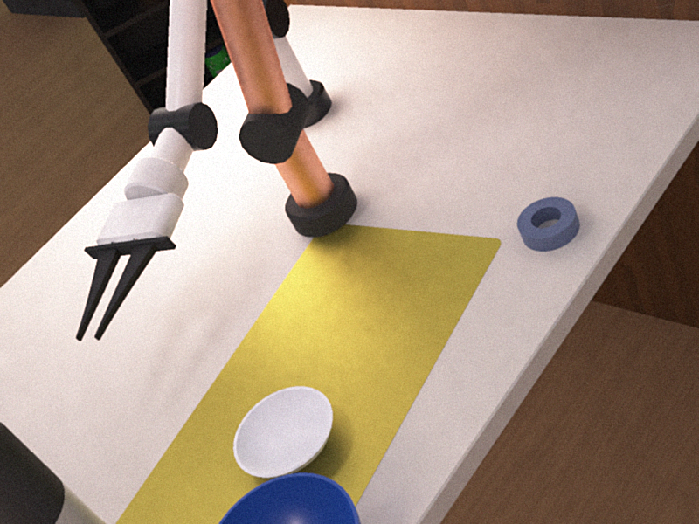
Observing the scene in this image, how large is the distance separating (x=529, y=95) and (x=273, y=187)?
1.162 feet

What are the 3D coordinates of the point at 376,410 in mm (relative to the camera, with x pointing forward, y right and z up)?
(971, 26, -145)

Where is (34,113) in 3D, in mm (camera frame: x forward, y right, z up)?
(3402, -1077, 509)

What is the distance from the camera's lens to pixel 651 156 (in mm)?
1071

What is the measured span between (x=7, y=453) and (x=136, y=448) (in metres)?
0.303

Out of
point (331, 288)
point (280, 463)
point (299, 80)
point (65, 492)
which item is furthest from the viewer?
point (299, 80)

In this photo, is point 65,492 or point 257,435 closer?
point 65,492

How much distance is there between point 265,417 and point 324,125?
1.691 feet

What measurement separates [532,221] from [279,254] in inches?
12.77

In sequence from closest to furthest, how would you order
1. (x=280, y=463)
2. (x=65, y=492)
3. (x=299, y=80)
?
(x=65, y=492) < (x=280, y=463) < (x=299, y=80)

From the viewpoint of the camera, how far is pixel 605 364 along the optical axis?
1.692 metres

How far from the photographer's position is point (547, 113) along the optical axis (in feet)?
3.935

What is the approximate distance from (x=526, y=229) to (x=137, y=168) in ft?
1.442

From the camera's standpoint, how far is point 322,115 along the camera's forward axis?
1390mm

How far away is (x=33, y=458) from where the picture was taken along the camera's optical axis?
80.9 centimetres

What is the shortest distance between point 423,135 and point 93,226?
19.91 inches

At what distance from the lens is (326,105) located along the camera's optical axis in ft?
4.566

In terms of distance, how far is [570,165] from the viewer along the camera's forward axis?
1.114 metres

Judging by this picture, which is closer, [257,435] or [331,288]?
[257,435]

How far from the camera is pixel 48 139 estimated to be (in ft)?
10.529

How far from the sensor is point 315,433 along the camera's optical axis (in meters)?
0.976

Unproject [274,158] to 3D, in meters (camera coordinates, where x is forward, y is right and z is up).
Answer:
(1.132, -0.085, 0.118)

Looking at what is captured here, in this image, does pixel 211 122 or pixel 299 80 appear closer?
pixel 211 122
